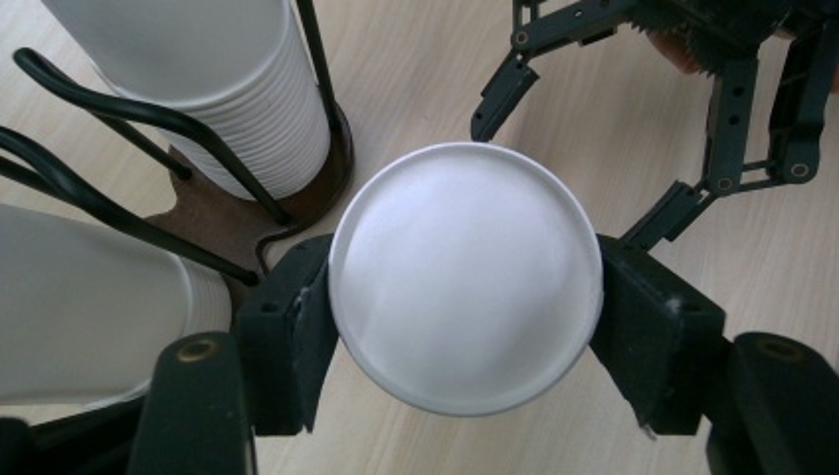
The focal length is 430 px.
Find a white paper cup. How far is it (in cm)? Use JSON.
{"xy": [467, 272], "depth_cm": 8.8}
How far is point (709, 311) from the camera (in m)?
0.068
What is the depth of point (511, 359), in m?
0.086
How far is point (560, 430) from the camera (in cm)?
23.2
